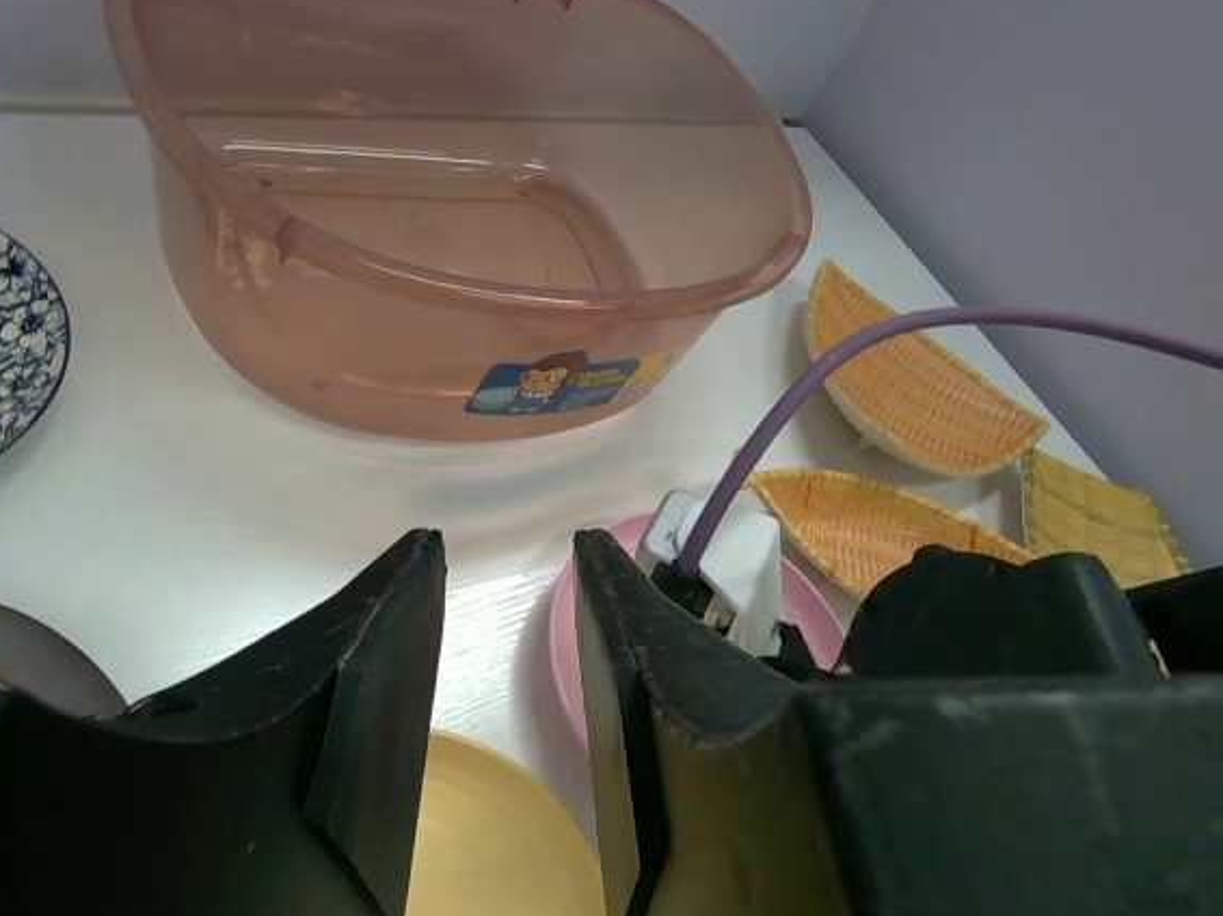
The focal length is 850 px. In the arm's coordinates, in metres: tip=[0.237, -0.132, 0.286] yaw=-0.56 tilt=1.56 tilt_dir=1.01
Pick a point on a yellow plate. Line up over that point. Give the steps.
Yellow plate: pixel (504, 876)
Going straight down, the gripper lands at: (306, 875)
Gap right in the image: about 0.089 m
Gap up in the image: about 0.006 m
Image right, in the arm's axes = (cos(yaw), sin(yaw)) = (cos(-0.56), sin(-0.56)) = (0.847, -0.531)
Image up, in the arm's axes = (-sin(yaw), cos(yaw)) = (0.531, 0.847)
Move = gap right * image right + gap up * image up = 0.089 * (0.847, -0.531) + 0.006 * (0.531, 0.847) = (0.079, -0.042) m
Target = tip + move = (0.237, -0.132) + (0.079, -0.042) = (0.316, -0.174) m
Length of the move = sqrt(0.079^2 + (-0.042)^2) = 0.089 m
Lined up already (within 0.02 m)? 0.089 >= 0.02, so no
